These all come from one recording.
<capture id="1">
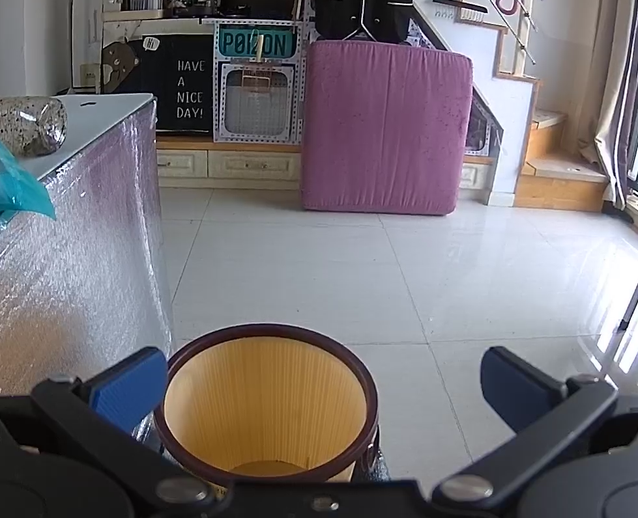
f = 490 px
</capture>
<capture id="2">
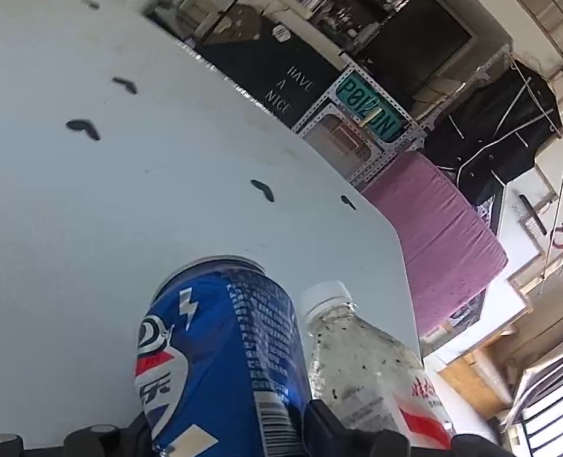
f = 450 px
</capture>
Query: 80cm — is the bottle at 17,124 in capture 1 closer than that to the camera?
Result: yes
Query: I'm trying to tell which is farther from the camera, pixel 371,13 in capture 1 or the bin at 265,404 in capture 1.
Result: pixel 371,13 in capture 1
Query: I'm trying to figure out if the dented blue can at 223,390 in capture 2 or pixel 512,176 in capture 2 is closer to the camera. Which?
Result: dented blue can at 223,390 in capture 2
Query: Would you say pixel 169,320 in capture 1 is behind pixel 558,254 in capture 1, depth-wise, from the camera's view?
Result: no
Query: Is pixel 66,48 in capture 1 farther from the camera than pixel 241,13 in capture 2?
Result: yes
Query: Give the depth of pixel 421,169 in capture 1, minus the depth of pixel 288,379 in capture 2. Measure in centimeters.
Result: 199
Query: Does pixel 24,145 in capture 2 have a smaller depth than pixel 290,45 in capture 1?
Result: yes
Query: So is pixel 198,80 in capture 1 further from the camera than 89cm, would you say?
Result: yes
